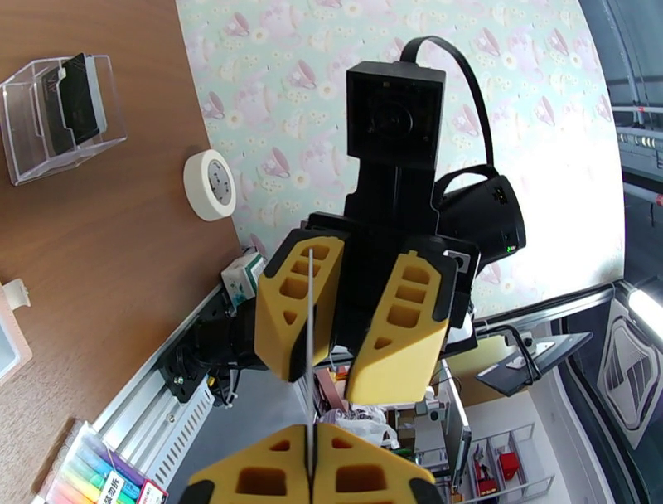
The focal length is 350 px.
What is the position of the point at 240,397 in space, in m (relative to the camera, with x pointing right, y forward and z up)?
(-0.121, 0.530, -0.221)

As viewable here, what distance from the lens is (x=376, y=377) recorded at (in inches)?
3.91

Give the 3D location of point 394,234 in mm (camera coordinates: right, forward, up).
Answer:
(38, 162, 13)

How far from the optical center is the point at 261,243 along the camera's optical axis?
2.377 ft

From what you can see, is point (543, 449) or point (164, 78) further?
point (543, 449)

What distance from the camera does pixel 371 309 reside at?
17.3 cm

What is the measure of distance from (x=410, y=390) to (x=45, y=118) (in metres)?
0.35

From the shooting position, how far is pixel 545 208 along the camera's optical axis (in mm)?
607

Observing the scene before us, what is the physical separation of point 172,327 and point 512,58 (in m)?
0.78

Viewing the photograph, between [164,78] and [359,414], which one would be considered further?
[359,414]

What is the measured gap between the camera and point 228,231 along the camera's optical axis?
0.62 metres

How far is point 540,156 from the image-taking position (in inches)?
22.76

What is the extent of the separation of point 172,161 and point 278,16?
0.38m

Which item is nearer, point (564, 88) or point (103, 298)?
point (103, 298)

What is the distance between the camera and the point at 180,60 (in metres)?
0.52

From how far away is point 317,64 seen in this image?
0.60 meters

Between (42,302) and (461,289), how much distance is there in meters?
0.32

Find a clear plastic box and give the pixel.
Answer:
(32,142)
